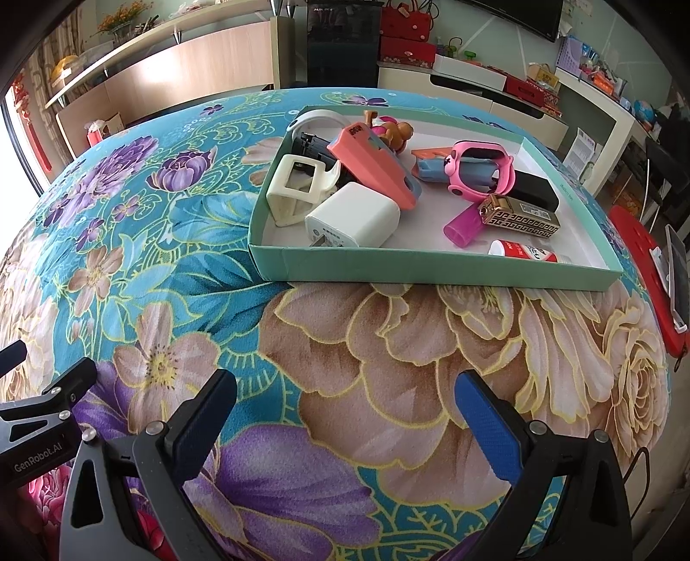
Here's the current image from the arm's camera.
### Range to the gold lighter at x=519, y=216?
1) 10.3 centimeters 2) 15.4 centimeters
2) 15.4 centimeters

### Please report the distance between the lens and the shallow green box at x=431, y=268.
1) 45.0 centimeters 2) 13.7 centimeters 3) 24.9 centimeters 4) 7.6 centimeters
2) 13.7 centimeters

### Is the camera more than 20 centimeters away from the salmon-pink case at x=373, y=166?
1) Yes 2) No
2) No

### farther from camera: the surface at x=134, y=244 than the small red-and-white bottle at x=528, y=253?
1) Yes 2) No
1) Yes

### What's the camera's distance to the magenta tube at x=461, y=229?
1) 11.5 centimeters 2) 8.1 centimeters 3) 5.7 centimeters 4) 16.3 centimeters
4) 16.3 centimeters

